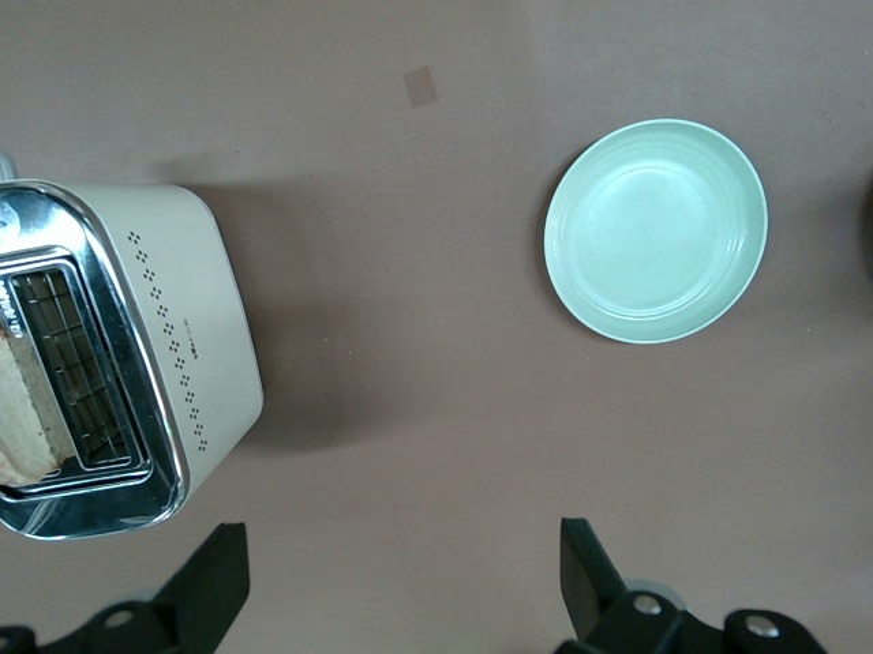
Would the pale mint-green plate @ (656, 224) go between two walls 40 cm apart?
Yes
